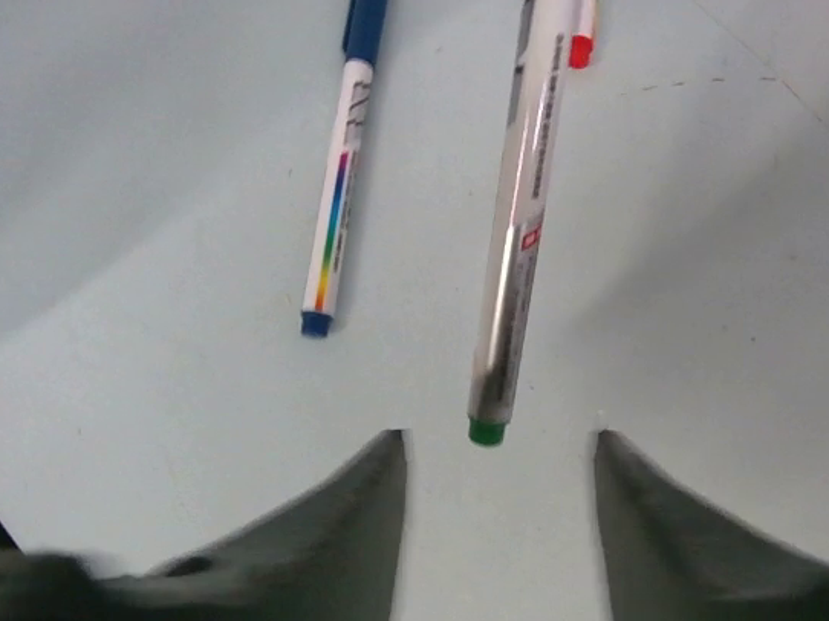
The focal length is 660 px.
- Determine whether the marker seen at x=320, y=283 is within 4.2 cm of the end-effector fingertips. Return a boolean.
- False
